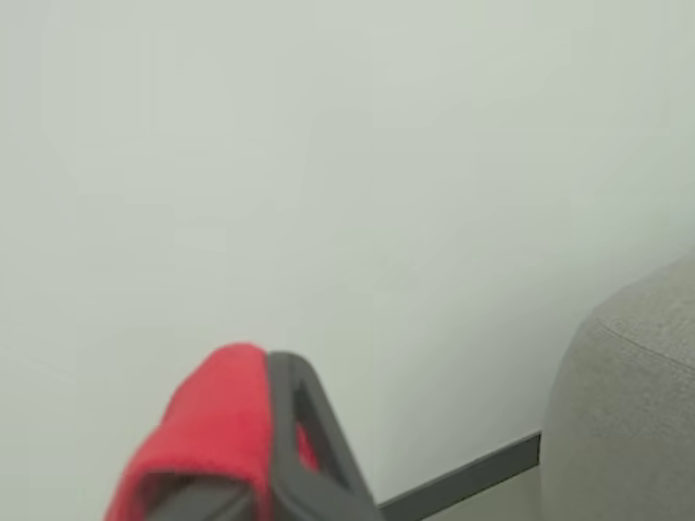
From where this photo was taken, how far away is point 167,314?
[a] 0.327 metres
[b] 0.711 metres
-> [b]
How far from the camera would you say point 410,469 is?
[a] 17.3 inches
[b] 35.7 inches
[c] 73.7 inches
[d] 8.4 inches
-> [b]
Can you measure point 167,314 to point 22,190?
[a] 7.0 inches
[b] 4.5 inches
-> [a]
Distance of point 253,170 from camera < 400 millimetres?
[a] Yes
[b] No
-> [b]
